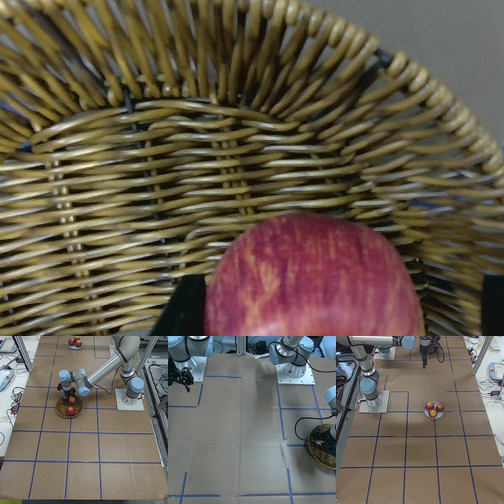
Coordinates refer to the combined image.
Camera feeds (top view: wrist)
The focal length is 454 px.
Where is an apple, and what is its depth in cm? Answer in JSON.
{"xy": [314, 295], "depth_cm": 11.3}
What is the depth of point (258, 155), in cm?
17.1
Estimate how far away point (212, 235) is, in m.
0.179
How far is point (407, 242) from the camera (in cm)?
18.0
